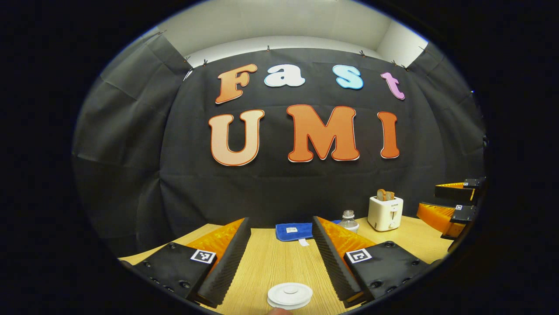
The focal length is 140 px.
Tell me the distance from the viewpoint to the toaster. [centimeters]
Roughly 40.5 centimetres.
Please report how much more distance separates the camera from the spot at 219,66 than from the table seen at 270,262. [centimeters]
36.3 centimetres, approximately.
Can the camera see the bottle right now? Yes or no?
Yes
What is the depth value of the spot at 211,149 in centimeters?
That's 67.7 centimetres.
